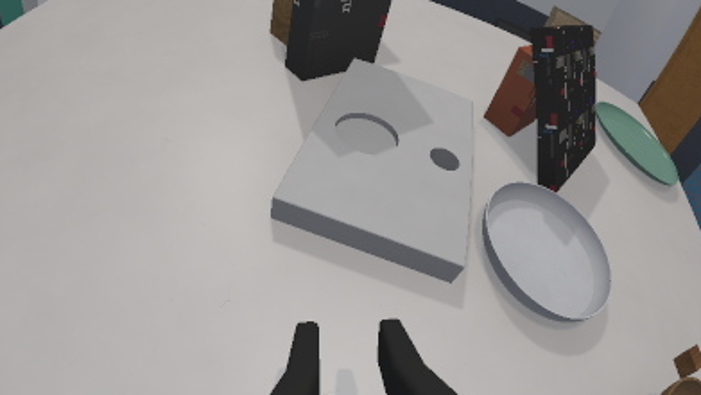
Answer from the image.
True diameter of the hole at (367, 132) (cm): 4.4 cm
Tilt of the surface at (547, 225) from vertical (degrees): 90 degrees
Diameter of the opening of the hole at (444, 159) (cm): 2.2 cm
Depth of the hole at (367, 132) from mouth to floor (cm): 0.5 cm
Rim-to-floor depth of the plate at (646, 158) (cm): 1.3 cm
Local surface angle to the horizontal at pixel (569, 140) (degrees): 57 degrees
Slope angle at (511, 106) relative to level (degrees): 90 degrees
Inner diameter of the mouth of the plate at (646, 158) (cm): 14.4 cm
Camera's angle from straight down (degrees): 43 degrees
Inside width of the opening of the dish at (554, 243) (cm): 10.6 cm
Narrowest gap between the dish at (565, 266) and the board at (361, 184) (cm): 1.2 cm
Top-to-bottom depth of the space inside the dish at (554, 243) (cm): 1.4 cm
